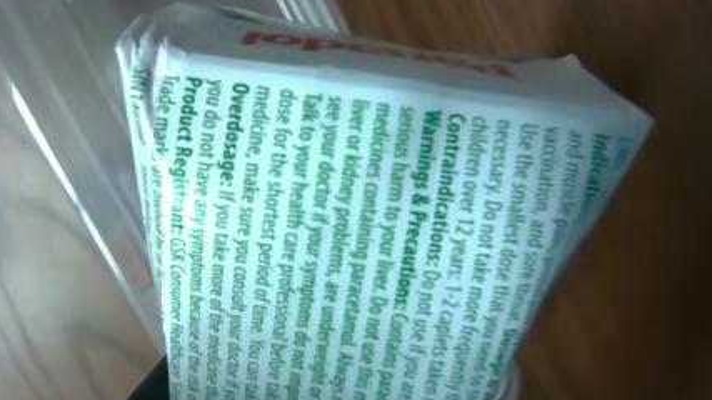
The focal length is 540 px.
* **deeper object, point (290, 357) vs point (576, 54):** point (576, 54)
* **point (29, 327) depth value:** 13 in
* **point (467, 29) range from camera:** 12 in
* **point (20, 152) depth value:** 12 in
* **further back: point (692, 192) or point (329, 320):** point (692, 192)
